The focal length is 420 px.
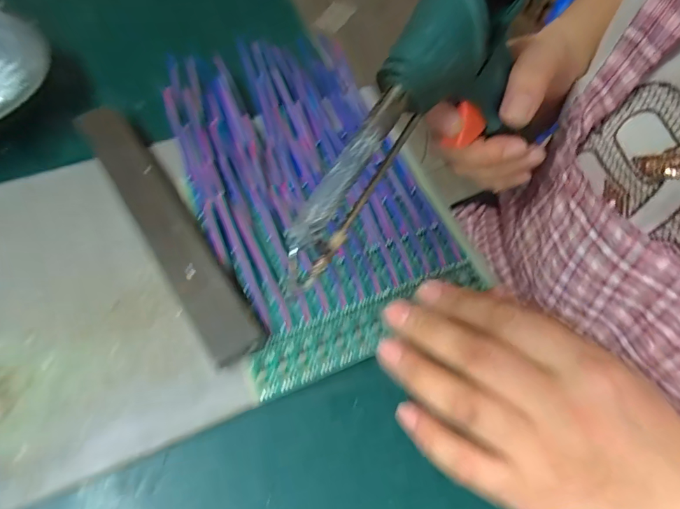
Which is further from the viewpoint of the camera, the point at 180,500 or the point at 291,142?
the point at 291,142

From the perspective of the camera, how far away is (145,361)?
234mm

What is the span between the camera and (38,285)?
244 mm

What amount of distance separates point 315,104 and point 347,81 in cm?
4.3

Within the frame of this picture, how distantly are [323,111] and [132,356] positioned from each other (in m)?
0.22

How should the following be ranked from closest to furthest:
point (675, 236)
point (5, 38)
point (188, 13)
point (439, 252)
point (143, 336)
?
point (675, 236)
point (143, 336)
point (439, 252)
point (5, 38)
point (188, 13)

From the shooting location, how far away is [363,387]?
0.805 feet

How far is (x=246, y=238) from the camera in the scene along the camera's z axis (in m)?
0.27

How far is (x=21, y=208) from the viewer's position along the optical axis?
0.26 m

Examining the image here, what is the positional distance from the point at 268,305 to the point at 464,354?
12.1 cm

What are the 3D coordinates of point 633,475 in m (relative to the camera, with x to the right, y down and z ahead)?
(0.123, 0.092, 0.174)

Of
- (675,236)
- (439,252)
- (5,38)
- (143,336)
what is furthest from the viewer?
(5,38)

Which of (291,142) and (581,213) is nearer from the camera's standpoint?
(581,213)

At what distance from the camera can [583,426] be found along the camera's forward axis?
0.563 ft

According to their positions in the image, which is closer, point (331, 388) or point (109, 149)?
point (331, 388)

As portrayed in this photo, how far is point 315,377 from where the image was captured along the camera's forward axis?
23.5cm

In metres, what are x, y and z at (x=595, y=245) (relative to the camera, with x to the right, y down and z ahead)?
(0.133, -0.005, 0.217)

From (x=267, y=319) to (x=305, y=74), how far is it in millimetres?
202

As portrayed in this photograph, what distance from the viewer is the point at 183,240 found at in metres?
0.25

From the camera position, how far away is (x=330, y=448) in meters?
0.23

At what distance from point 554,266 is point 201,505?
0.24 metres

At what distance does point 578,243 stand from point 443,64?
122 mm

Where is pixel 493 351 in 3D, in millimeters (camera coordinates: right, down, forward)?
(66, 42, 179)
